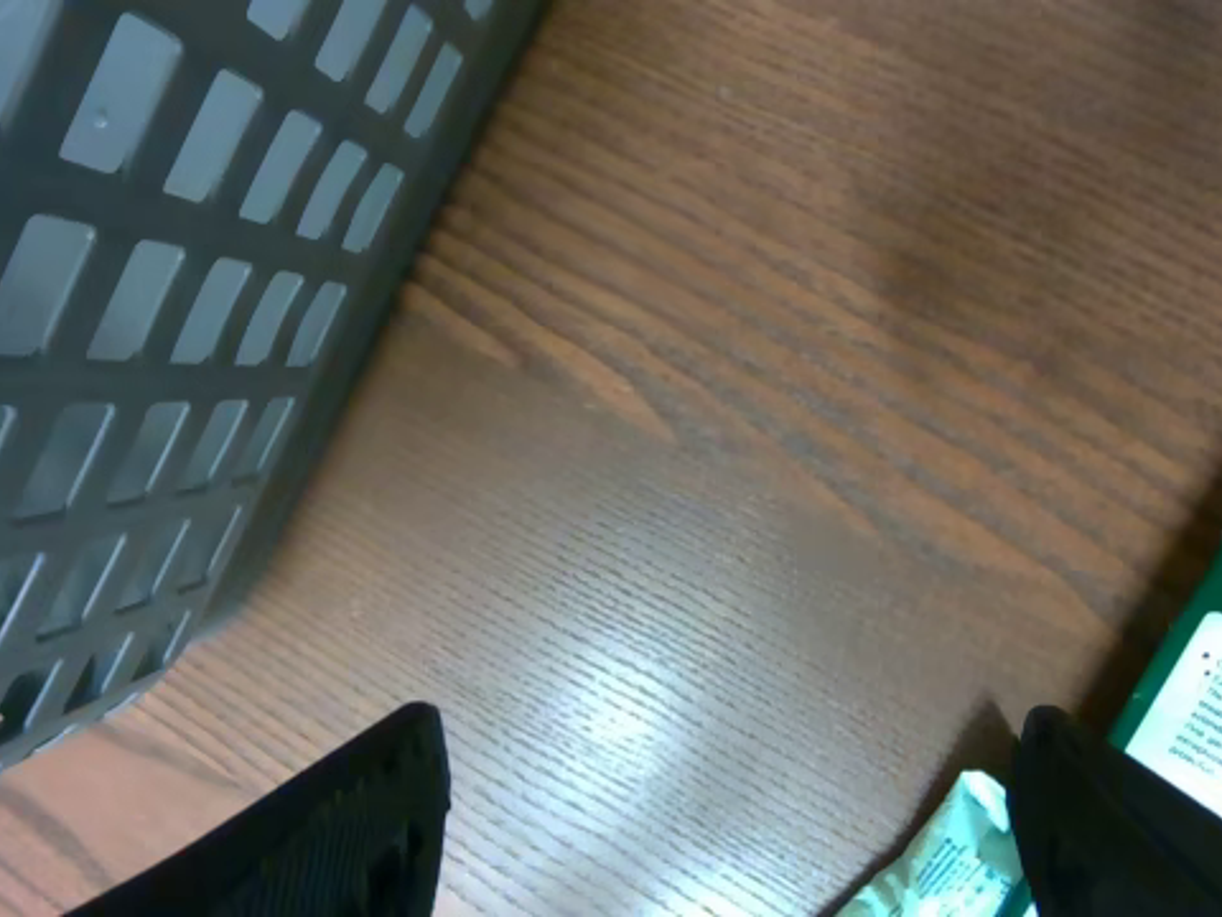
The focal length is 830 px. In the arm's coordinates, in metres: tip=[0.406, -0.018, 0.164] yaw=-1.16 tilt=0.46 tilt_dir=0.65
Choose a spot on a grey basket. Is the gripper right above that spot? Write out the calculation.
Grey basket: at (182, 156)
Going straight down, the gripper lands at: (782, 559)
Error right in the picture ≈ -0.109 m
Error up in the picture ≈ 0.089 m
Picture right, in the arm's axes = (cos(yaw), sin(yaw)) = (cos(-1.16), sin(-1.16)) = (0.399, -0.917)
Picture up, in the arm's axes = (-sin(yaw), cos(yaw)) = (0.917, 0.399)
Move = error right · picture right + error up · picture up = -0.109 · (0.399, -0.917) + 0.089 · (0.917, 0.399) = (0.038, 0.135) m
New position = tip + move = (0.406, -0.018) + (0.038, 0.135) = (0.444, 0.117) m
Length of the move = √(0.038² + 0.135²) = 0.140 m
Lined up (within 0.02 m)? 0.140 ≥ 0.02, so no
